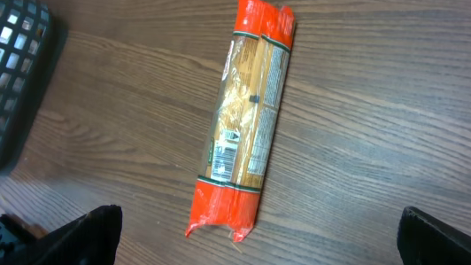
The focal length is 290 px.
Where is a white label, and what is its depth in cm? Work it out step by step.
Location: (266, 120)
Edges: (255, 174), (270, 109)
Size in pixels = √((270 − 255)² + (174 − 109)²) = 67 px
True size ≈ 8.1 cm
Depth = focal length × true size / size in pixels = 290 × 8.1 / 67 = 35.1 cm
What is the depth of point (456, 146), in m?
0.296
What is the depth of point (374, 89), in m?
0.338
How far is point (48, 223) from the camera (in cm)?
48.6
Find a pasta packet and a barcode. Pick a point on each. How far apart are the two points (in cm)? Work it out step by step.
Pasta packet: at (243, 123), depth ≈ 33.8 cm
Barcode: at (226, 149), depth ≈ 33.0 cm
Difference in the image plane ≈ 3.5 cm
Depth difference = 33.8 − 33.0 = 0.8 cm
Distance = √(difference in the image plane² + depth difference²) = √(3.5² + 0.8²) = 3.6 cm
